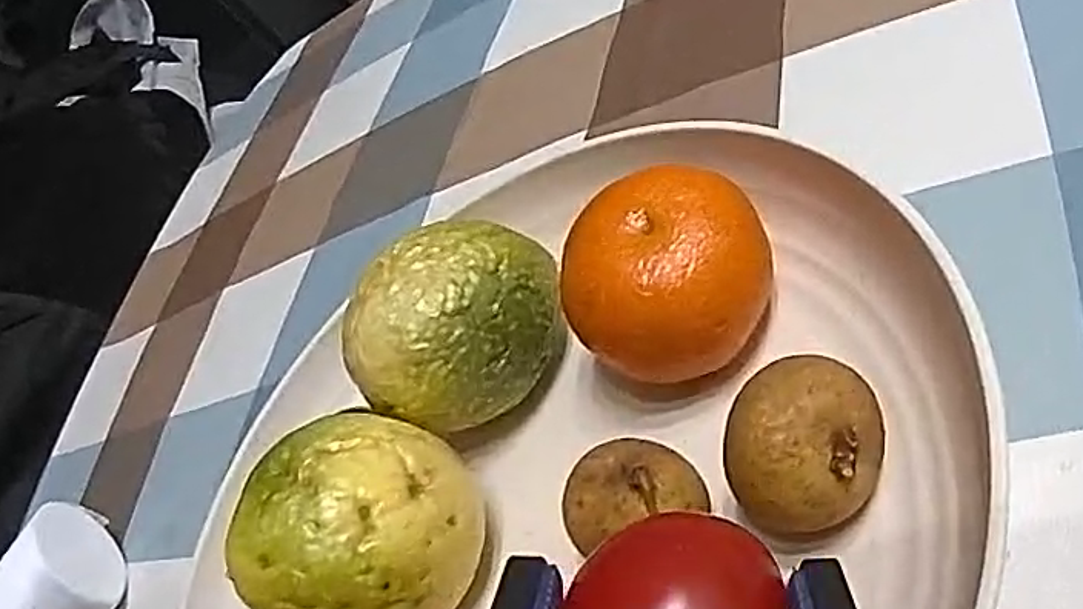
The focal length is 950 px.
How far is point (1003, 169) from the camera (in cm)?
20.3
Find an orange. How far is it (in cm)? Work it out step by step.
Pixel: (665, 274)
Endpoints: (666, 163), (666, 383)
Apparent size = 383 − 163 = 220 px
Real size ≈ 4.6 cm
Distance = focal length × real size / apparent size = 950 × 4.6 / 220 = 19.9 cm
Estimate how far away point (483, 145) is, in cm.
34.9
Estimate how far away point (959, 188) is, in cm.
20.7
